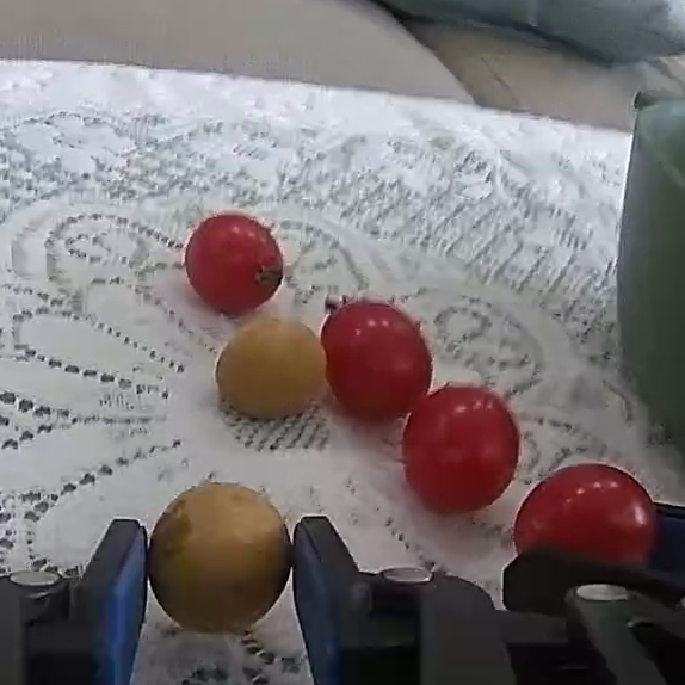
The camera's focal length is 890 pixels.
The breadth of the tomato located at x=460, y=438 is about 2.9 cm.
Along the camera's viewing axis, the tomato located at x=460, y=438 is 20.7 cm out.
